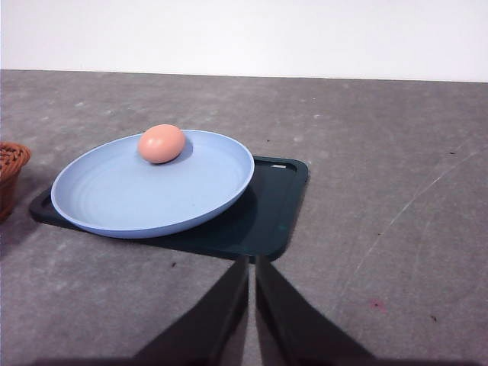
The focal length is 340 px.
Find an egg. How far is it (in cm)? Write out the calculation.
Pixel: (162, 142)
Edge pixels: (145, 159), (177, 127)
Size in pixels = sqrt((177 - 145)^2 + (159 - 127)^2) = 45 px
True size ≈ 5.4 cm
Distance from the camera = focal length * true size / size in pixels = 340 * 5.4 / 45 = 40.8 cm
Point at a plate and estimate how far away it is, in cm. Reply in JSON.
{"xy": [116, 194], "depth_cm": 35.8}
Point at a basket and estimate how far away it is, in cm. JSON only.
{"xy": [16, 154], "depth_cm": 33.2}
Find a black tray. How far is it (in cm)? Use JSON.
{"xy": [255, 228], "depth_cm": 31.2}
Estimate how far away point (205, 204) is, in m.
0.337
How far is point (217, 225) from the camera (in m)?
0.317
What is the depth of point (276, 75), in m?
0.712
